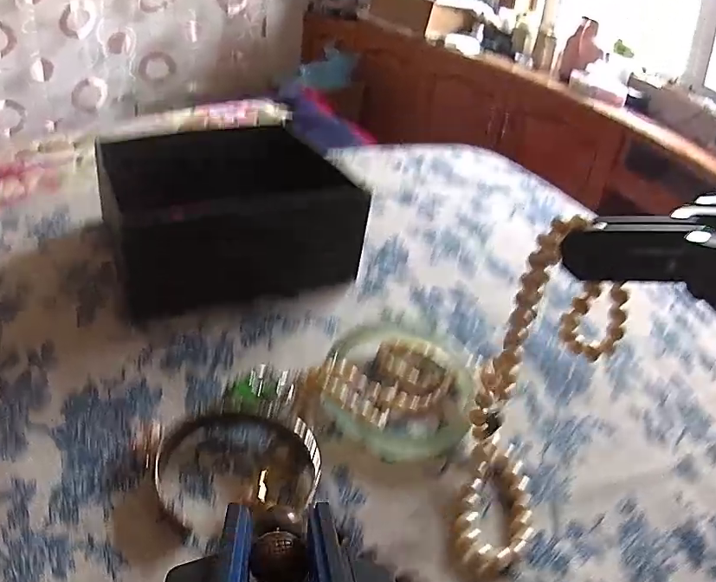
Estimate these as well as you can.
Can you estimate how far point (403,355) is from point (361,518) (mm)? -> 92 mm
So how far is point (352,250) from point (568,30) (mm)? -> 1781 mm
depth from camera for point (568,30)
Report lengths in mm. -> 1617 mm
